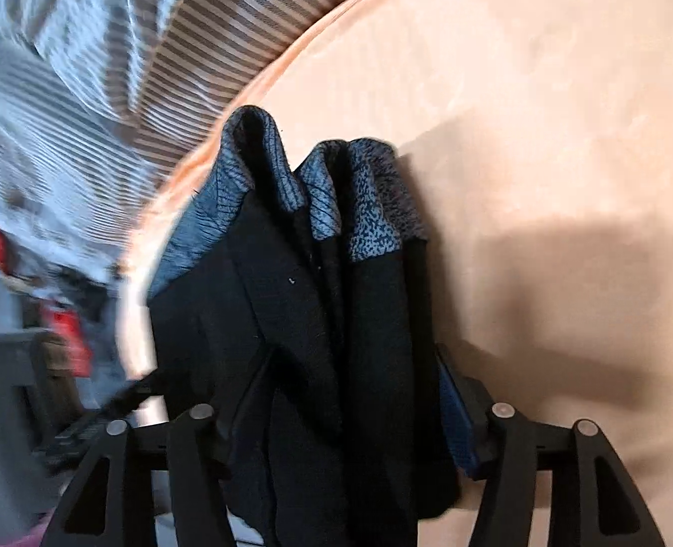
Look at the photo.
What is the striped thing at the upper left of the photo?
It looks like a piece of grey and white striped fabric.
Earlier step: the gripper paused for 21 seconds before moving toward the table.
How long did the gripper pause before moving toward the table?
21 seconds
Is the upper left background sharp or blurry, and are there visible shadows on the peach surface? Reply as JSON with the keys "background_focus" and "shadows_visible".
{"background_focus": "blurry", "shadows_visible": true}
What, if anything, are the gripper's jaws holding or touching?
A bunched-up black cloth item
What is the distance between pixel (428, 172) and the pants near (319, 332), measured point to point, in centimeters?
9.8
